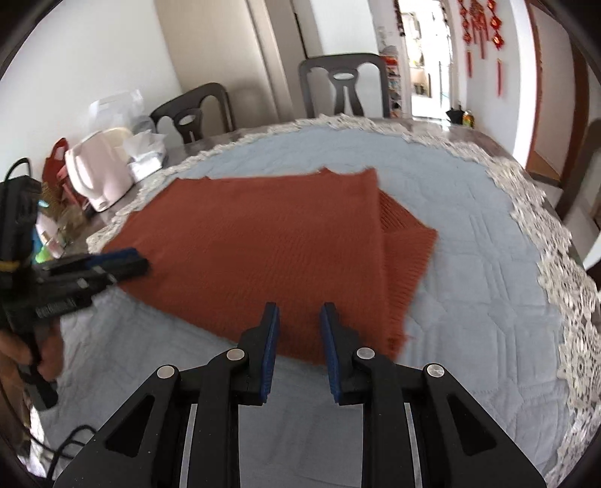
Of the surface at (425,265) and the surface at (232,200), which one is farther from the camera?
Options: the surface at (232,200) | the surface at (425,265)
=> the surface at (232,200)
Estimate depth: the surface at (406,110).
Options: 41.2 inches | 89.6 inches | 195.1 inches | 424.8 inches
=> 89.6 inches
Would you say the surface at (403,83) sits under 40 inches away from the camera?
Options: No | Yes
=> No
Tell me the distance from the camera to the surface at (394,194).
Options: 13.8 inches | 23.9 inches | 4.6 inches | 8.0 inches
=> 8.0 inches
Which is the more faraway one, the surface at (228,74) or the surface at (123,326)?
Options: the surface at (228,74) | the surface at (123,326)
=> the surface at (228,74)
